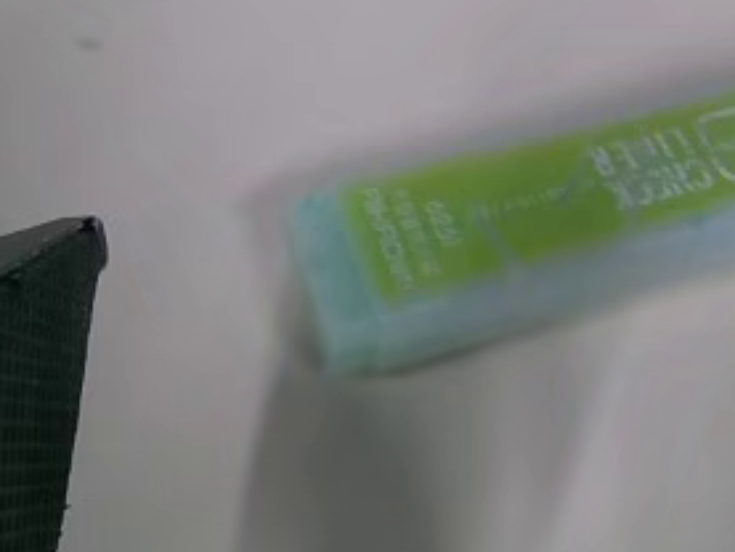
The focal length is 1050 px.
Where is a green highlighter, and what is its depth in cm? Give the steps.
Pixel: (672, 197)
Opposite edges: (654, 101), (697, 271)
Size in the image = sqrt((697 - 654)**2 + (271 - 101)**2) = 175 px
Real size ~ 2.5 cm
Depth = focal length * real size / size in the image = 1050 * 2.5 / 175 = 15.0 cm
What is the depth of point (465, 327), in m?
0.14
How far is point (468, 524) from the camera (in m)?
0.13
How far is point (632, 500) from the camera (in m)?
0.13
